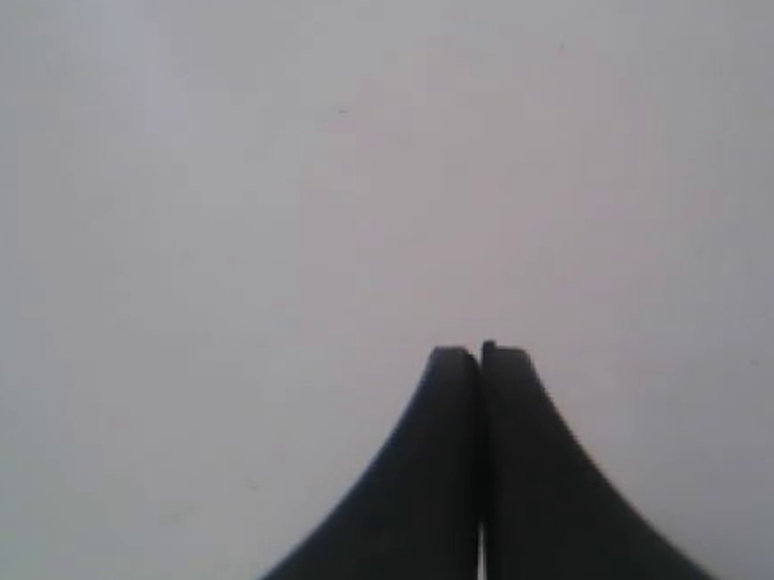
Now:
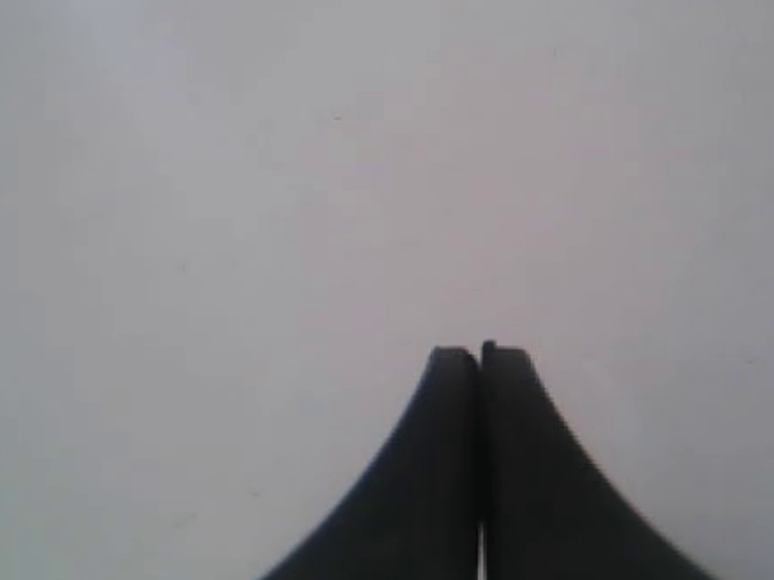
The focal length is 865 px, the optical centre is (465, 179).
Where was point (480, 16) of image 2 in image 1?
[487, 13]
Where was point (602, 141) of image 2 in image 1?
[606, 141]
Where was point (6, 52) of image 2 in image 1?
[12, 39]
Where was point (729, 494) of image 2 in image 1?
[725, 496]
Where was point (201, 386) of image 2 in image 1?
[200, 377]
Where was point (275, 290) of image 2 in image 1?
[276, 282]
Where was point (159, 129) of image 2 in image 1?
[163, 119]
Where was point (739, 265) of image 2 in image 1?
[741, 267]
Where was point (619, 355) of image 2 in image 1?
[619, 354]
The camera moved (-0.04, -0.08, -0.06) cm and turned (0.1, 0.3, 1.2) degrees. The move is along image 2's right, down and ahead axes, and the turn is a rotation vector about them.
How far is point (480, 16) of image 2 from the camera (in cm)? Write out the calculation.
Same point in image 1: (487, 13)
Lens distortion: small
With the camera's turn undone = (487, 13) rotated by (-0.1, -0.3, -1.2) degrees = (479, 14)
Disparity in y = 14 - 16 = -2 px, too small to triangulate
Estimated depth: about 35.5 cm
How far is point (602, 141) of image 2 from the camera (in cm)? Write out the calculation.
Same point in image 1: (606, 141)
Lens distortion: small
With the camera's turn undone = (606, 141) rotated by (-0.1, -0.3, -1.2) degrees = (601, 140)
Disparity in x = 601 - 602 = -1 px, too small to triangulate
Estimated depth: about 29.9 cm
